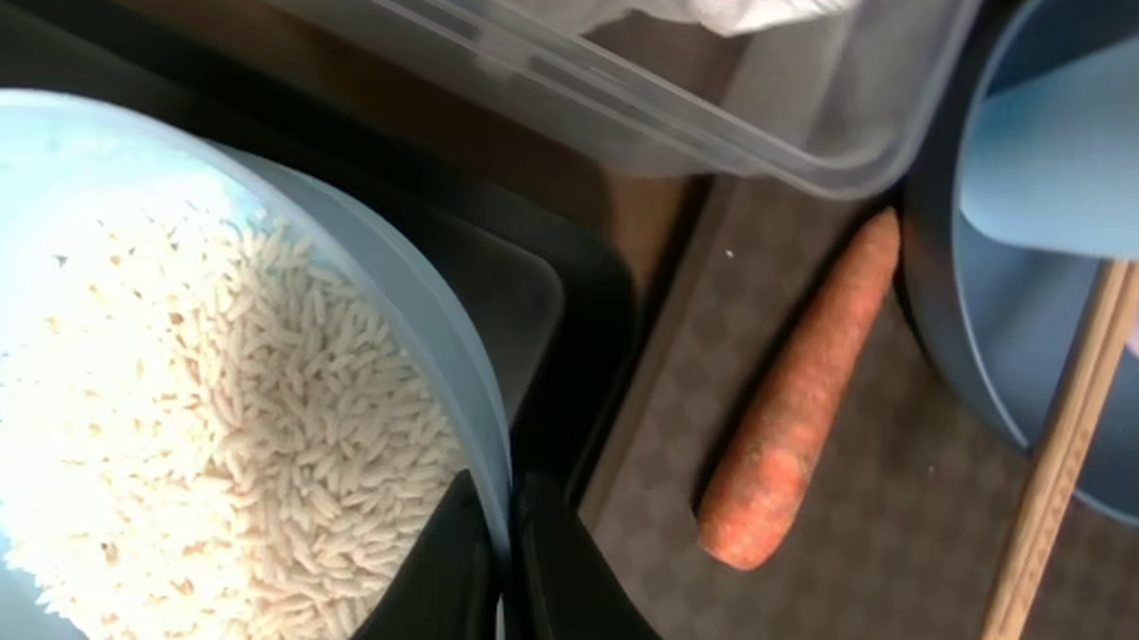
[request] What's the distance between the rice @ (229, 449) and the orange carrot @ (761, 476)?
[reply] 17.1 centimeters
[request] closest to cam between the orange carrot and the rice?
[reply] the rice
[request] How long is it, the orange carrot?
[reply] 12.7 centimeters
